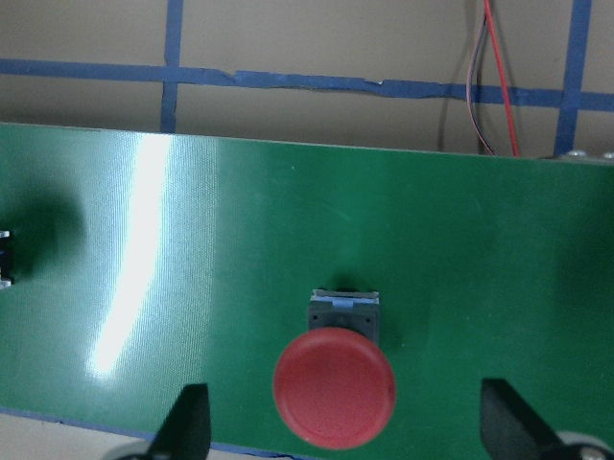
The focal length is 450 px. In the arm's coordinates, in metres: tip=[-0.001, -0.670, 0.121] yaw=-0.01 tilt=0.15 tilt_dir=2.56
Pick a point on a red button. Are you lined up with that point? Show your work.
Red button: pixel (333, 380)
Spot straight below the gripper: (342, 386)
Gap right in the picture: about -0.004 m
Gap up in the picture: about 0.002 m
Picture right, in the arm's axes = (cos(yaw), sin(yaw)) = (cos(-0.01), sin(-0.01)) = (1.000, -0.010)
Picture up, in the arm's axes = (-sin(yaw), cos(yaw)) = (0.010, 1.000)
Move = gap right * picture right + gap up * picture up = -0.004 * (1.000, -0.010) + 0.002 * (0.010, 1.000) = (-0.004, 0.002) m
Target = tip + move = (-0.001, -0.670) + (-0.004, 0.002) = (-0.005, -0.668) m
Length of the move = sqrt((-0.004)^2 + 0.002^2) = 0.004 m
Lined up (within 0.02 m)? 0.004 < 0.02, so yes
